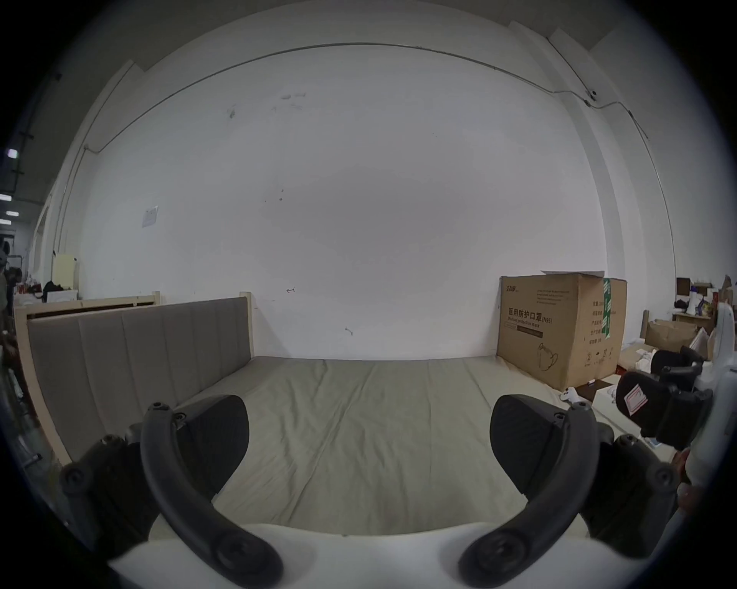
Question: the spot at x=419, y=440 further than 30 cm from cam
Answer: Yes.

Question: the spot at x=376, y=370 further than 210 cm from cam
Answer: No.

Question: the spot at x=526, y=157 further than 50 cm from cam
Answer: Yes.

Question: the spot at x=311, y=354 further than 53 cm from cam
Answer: Yes.

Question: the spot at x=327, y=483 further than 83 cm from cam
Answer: No.

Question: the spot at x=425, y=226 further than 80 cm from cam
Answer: Yes.

